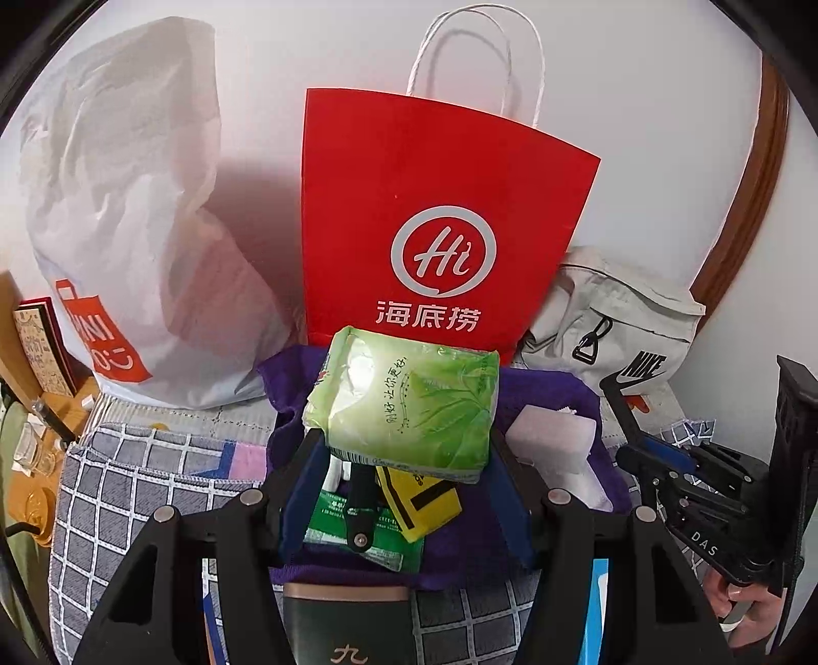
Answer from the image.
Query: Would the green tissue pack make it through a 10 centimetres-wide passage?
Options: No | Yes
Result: Yes
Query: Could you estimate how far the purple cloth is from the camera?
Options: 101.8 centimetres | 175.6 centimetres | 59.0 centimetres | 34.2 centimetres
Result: 34.2 centimetres
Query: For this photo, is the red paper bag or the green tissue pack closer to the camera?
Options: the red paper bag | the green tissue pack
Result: the green tissue pack
